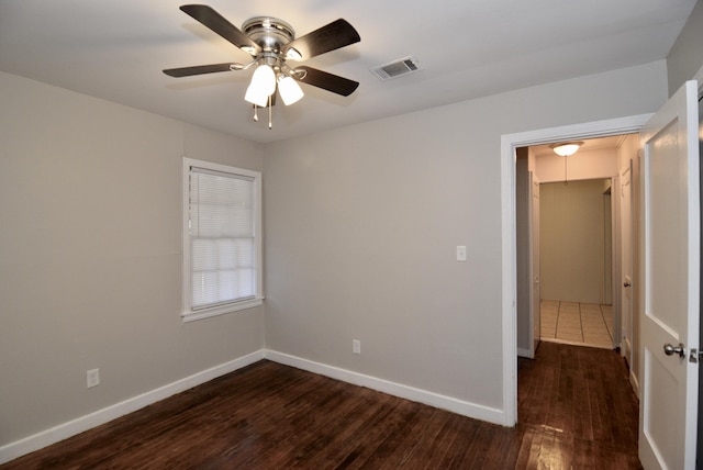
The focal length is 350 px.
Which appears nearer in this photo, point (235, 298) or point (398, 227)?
point (398, 227)

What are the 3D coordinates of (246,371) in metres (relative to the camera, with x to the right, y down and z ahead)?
(-1.13, 1.47, 3.73)

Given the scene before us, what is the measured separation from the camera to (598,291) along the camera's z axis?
6.88 metres

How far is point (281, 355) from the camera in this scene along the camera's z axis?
13.1 feet

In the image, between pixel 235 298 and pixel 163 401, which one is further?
pixel 235 298

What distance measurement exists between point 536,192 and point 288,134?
3.33m

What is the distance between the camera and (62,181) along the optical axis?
256 centimetres

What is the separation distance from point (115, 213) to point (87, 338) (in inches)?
39.0

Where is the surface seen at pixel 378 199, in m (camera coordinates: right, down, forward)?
(0.25, -0.34, 3.27)

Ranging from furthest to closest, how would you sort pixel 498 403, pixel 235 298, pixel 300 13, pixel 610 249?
pixel 610 249 → pixel 235 298 → pixel 498 403 → pixel 300 13

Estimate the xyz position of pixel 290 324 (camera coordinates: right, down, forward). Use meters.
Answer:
(-0.69, 1.01, 3.93)

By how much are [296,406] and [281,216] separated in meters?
1.99

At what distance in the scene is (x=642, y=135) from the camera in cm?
215

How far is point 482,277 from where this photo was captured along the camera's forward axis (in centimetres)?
274

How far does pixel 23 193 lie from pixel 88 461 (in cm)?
184

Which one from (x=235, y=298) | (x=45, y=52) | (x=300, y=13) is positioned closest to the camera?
(x=300, y=13)

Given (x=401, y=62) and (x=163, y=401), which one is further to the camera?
(x=163, y=401)

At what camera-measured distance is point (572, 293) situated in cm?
710

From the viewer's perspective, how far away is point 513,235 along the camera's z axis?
2.63 metres

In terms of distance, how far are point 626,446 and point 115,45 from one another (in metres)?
4.06

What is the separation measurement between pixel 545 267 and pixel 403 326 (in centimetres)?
556

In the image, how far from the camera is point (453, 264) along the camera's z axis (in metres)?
2.88

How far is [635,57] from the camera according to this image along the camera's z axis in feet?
6.98
